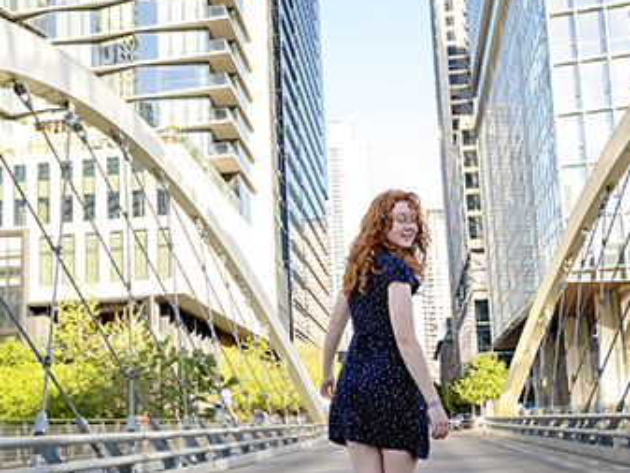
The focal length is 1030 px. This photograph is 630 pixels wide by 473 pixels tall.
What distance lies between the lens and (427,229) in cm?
508

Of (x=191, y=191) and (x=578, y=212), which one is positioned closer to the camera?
(x=191, y=191)

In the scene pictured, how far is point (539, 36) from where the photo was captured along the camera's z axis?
5216cm

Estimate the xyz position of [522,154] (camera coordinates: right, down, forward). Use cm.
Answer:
(1189, -469, 6068)

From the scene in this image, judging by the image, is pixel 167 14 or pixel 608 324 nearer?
pixel 608 324

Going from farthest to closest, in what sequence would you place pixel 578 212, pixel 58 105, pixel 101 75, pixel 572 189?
1. pixel 101 75
2. pixel 572 189
3. pixel 578 212
4. pixel 58 105

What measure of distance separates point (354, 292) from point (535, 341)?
1588 inches

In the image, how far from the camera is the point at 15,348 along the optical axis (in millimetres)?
48879

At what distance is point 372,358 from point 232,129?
71.6 m

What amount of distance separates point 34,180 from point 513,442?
107ft

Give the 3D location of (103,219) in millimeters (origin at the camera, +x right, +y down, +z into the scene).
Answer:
(-11459, -910, 55563)

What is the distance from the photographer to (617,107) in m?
48.2

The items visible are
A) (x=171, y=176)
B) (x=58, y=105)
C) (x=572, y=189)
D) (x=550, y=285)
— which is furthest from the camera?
(x=572, y=189)

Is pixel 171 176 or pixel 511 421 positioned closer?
pixel 171 176

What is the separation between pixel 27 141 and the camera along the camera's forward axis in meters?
58.3

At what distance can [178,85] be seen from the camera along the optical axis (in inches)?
2950

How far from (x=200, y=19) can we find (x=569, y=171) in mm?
35891

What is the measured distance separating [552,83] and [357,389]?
4646 cm

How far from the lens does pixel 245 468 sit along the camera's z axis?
69.2 ft

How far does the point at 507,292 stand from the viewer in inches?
2889

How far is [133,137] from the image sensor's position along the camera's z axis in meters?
19.2

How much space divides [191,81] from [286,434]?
4562cm

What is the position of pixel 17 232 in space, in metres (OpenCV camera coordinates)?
(-16.82, -0.22, 57.68)
